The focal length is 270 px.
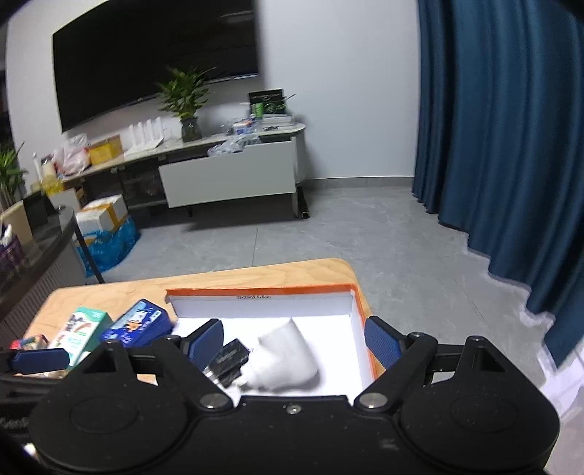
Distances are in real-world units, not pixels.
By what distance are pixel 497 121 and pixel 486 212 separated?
1.292ft

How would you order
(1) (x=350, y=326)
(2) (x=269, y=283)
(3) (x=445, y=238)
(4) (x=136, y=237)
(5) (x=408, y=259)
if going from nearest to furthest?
(1) (x=350, y=326)
(2) (x=269, y=283)
(5) (x=408, y=259)
(3) (x=445, y=238)
(4) (x=136, y=237)

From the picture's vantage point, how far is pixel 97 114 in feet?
4.015

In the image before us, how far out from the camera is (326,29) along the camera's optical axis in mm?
1116

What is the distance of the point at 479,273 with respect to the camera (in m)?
0.945

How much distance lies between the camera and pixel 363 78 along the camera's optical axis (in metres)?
1.286

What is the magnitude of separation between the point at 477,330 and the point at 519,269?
0.365 m

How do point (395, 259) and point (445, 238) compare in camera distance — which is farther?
point (445, 238)

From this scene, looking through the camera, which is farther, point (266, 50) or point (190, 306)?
point (266, 50)

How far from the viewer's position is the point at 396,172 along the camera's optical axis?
1.653 meters

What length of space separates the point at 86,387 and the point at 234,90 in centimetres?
163.5

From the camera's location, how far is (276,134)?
114.8 cm

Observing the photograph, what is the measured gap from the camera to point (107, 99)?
118.2cm

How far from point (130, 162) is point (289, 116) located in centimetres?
87.4

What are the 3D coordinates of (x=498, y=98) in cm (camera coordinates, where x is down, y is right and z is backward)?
(-60.7, 79.1, -69.4)

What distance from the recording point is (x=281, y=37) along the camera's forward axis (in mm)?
1150

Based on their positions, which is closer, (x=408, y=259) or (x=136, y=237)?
(x=408, y=259)

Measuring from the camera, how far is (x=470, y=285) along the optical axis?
35.31 inches

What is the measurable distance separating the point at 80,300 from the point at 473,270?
4.203 feet

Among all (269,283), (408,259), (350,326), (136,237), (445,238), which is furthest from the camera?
(136,237)

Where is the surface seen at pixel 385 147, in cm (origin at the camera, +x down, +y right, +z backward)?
(-68.2, 57.7, -155.1)

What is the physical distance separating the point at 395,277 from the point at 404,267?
0.268 feet

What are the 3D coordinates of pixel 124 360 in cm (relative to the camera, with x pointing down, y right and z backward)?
(3.4, -5.5, -7.1)
